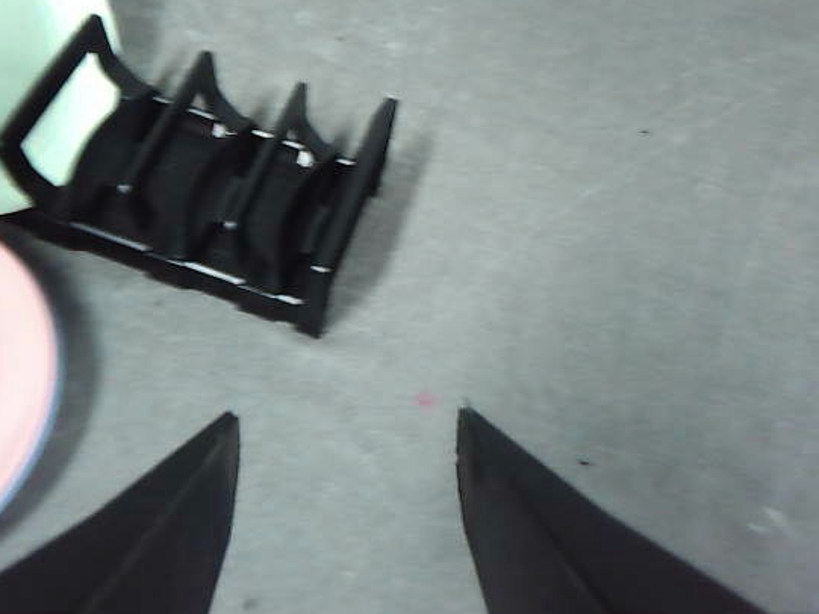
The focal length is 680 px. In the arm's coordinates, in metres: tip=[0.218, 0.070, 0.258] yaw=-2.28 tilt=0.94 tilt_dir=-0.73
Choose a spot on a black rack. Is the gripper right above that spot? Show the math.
Black rack: at (177, 188)
Going straight down, the gripper lands at: (328, 605)
Offset right in the picture ≈ -0.095 m
Offset up in the picture ≈ 0.218 m
Picture right, in the arm's axes = (cos(yaw), sin(yaw)) = (cos(-2.28), sin(-2.28)) = (-0.651, -0.759)
Picture up, in the arm's axes = (-sin(yaw), cos(yaw)) = (0.759, -0.651)
Move = offset right × picture right + offset up × picture up = -0.095 × (-0.651, -0.759) + 0.218 × (0.759, -0.651) = (0.227, -0.070) m
Target = tip + move = (0.218, 0.070) + (0.227, -0.070) = (0.445, 0.000) m
Distance to move = √(0.227² + (-0.070)²) = 0.238 m
Lined up (within 0.02 m)? 0.238 ≥ 0.02, so no
